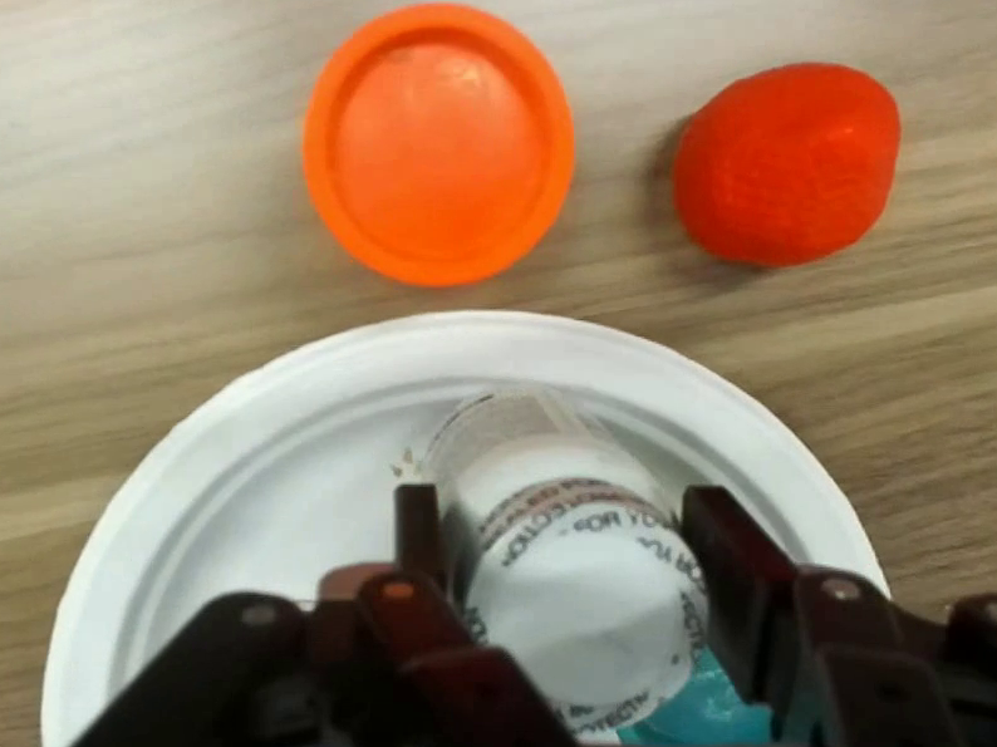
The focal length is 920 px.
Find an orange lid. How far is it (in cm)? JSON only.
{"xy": [440, 113], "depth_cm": 17.3}
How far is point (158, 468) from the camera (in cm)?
21.9
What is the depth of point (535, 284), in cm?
23.1
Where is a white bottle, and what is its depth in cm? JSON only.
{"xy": [579, 571], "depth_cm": 14.3}
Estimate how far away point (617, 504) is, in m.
0.144
